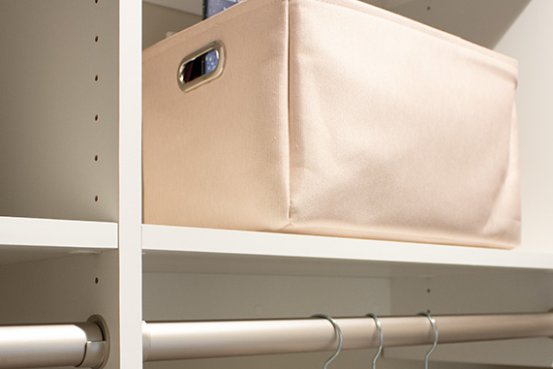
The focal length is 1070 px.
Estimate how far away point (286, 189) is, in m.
1.116
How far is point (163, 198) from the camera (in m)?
1.268
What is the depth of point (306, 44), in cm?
112.4
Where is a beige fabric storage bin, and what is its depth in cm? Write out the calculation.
Position in the image: (331, 125)
Edge pixels: (145, 102), (514, 148)
Span in the image = √((514 − 145)² + (148 − 102)²) = 372 px
True span ≈ 41.8 cm
Depth = focal length × true span ÷ span in the image = 1070 × 41.8 ÷ 372 = 120.2 cm
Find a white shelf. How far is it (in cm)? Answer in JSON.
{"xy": [323, 256], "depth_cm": 115.0}
